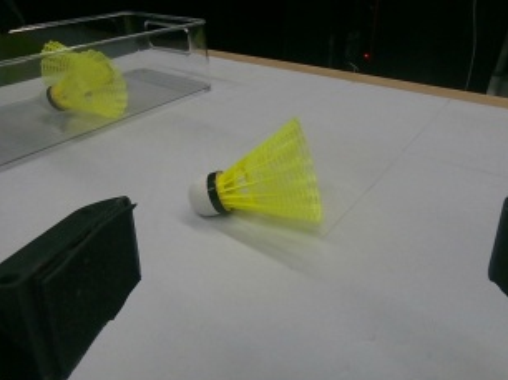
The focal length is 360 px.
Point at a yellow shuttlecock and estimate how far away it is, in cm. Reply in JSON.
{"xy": [87, 87], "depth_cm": 31.8}
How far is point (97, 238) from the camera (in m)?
0.070
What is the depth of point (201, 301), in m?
0.177
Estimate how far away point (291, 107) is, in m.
0.386
